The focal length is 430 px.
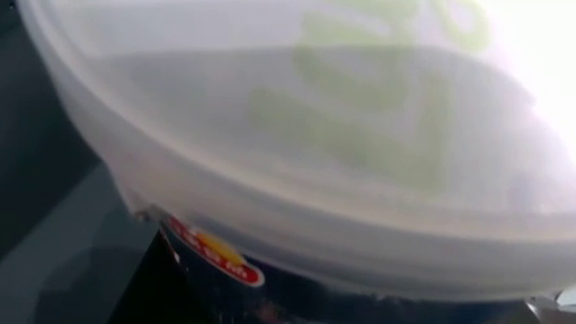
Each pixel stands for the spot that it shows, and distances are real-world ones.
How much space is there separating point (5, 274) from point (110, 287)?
0.199 feet

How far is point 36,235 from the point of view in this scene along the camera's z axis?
26.2 centimetres

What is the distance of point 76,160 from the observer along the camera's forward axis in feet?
0.983

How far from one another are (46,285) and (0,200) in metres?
0.070

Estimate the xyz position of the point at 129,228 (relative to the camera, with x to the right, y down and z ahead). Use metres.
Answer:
(-0.102, 0.043, 0.276)

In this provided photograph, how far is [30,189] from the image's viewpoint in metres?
0.280

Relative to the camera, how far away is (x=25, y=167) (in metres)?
0.289

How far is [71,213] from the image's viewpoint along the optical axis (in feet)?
0.902

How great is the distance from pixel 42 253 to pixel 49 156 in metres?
0.074

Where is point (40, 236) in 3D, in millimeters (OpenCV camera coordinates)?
(-153, 46, 262)

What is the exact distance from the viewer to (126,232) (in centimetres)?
27.4

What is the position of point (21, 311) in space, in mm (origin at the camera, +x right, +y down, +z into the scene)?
(-149, 84, 234)

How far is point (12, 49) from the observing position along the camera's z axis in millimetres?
352

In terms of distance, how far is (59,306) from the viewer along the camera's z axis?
23.9 cm

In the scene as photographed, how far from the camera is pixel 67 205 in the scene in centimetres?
27.8

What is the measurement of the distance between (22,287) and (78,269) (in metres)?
0.031

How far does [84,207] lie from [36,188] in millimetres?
36
